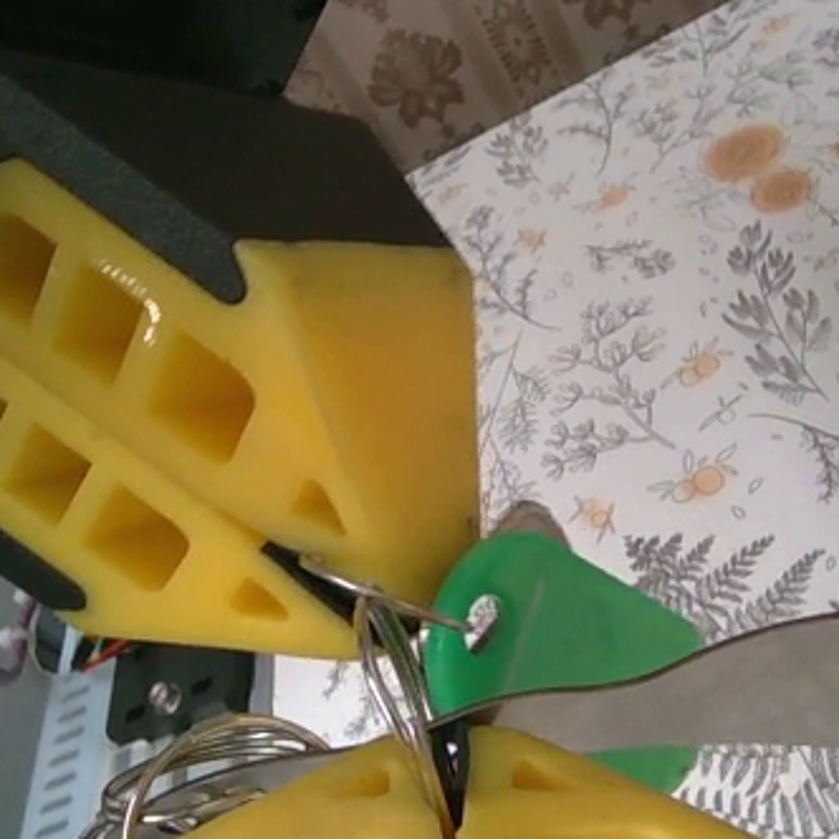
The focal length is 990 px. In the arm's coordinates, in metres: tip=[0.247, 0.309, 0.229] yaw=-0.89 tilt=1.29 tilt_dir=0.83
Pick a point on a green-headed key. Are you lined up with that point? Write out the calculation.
Green-headed key: at (579, 622)
Spot straight below the gripper: below the picture
Offset right in the picture ≈ 0.013 m
Offset up in the picture ≈ 0.016 m
Picture right, in the arm's axes = (cos(yaw), sin(yaw)) = (cos(-0.89), sin(-0.89)) = (0.629, -0.777)
Picture up, in the arm's axes = (-sin(yaw), cos(yaw)) = (0.777, 0.629)
Move = offset right · picture right + offset up · picture up = 0.013 · (0.629, -0.777) + 0.016 · (0.777, 0.629) = (0.021, 0.000) m
Goal = tip + move = (0.247, 0.309) + (0.021, 0.000) = (0.268, 0.309) m
Length of the move = √(0.021² + 0.000²) = 0.021 m
Lined up (within 0.02 m)? 0.021 ≥ 0.02, so no
